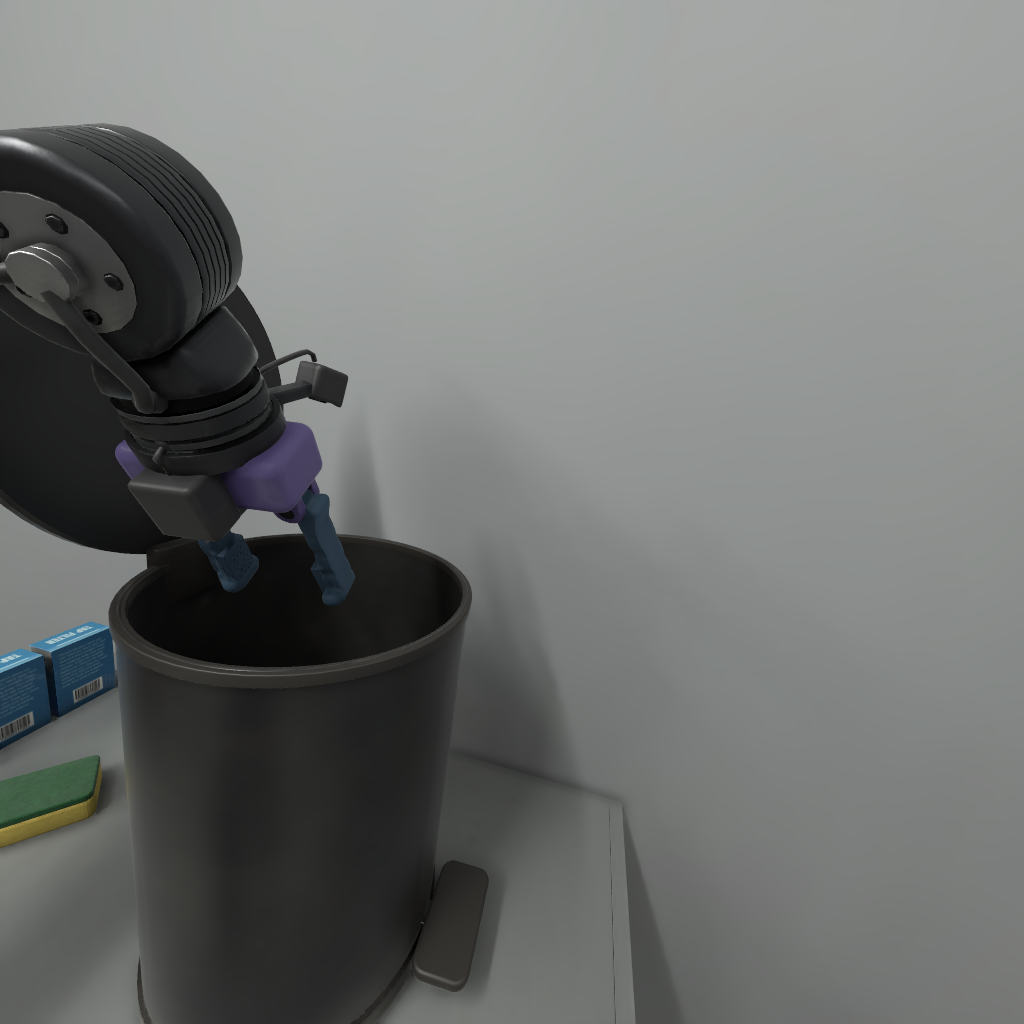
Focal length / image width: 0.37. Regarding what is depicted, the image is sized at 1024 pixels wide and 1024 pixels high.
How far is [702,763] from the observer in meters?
0.549

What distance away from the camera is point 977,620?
45.3 cm

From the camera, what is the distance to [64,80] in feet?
1.768

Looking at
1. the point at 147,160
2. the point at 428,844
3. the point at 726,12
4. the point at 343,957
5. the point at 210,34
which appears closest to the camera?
the point at 147,160

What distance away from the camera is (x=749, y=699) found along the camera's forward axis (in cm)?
52.0

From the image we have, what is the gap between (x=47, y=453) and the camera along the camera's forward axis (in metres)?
0.254

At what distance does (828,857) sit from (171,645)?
79.4 cm

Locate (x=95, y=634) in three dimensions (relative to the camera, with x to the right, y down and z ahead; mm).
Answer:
(-605, 178, 606)

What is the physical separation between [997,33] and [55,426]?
0.797 m

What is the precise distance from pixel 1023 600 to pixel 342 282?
0.845m

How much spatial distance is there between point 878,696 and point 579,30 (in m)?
0.792

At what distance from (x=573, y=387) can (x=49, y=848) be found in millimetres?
738

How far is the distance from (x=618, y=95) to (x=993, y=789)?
2.863ft

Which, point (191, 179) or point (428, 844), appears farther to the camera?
point (428, 844)

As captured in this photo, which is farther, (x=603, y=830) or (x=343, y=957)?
(x=603, y=830)

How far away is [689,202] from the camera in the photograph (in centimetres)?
43.0

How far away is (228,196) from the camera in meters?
0.526

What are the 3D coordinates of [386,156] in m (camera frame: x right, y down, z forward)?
(-0.144, -0.409, 0.480)

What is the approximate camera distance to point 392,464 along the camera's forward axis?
553mm

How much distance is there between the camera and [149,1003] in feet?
1.005

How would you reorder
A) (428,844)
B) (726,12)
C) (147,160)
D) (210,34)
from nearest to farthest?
(147,160)
(428,844)
(726,12)
(210,34)

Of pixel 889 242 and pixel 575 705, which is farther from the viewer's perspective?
pixel 575 705

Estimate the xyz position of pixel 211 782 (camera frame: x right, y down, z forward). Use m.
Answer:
(-0.170, 0.153, 0.237)
